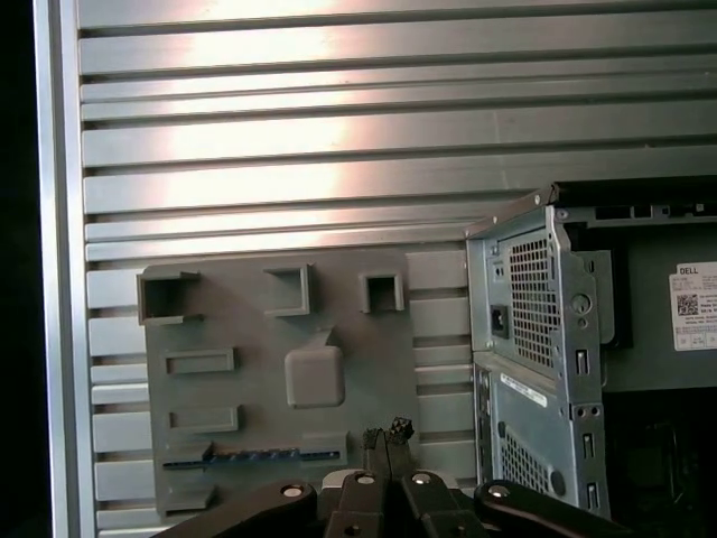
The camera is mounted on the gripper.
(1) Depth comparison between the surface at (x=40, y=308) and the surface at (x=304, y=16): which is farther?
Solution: Of the pair the surface at (x=40, y=308) and the surface at (x=304, y=16), the one farther out is the surface at (x=40, y=308).
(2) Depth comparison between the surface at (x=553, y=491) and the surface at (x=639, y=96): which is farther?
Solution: Of the pair the surface at (x=553, y=491) and the surface at (x=639, y=96), the one farther out is the surface at (x=639, y=96).
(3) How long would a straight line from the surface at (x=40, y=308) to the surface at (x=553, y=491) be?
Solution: From the surface at (x=40, y=308) to the surface at (x=553, y=491) it is 1319 mm.
